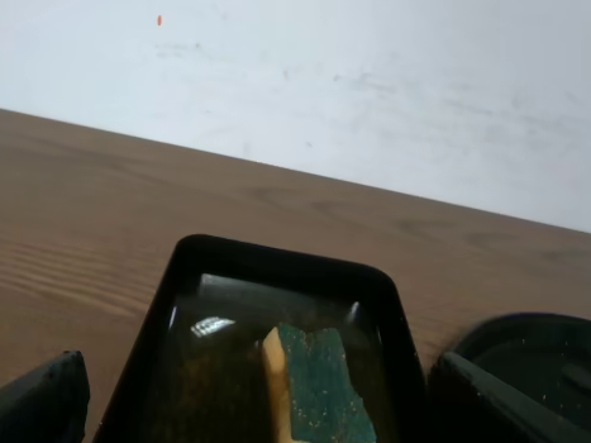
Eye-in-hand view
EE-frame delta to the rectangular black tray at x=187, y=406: Left by 4.5 cm, then down by 14.3 cm, then forward by 11.2 cm
